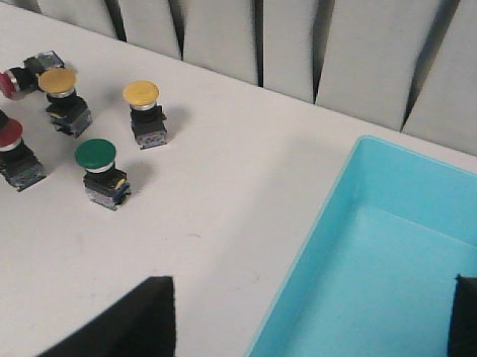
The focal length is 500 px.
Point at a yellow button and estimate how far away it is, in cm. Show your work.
Position in the image: (141, 93)
Opposite edges: (123, 93), (158, 93)
Apparent size = 158 - 123 = 35 px
True size ~ 3.8 cm
Depth = focal length * true size / apparent size = 500 * 3.8 / 35 = 54.3 cm
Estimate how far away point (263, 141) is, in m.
0.64
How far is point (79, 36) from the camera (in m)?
0.72
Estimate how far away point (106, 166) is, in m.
0.50
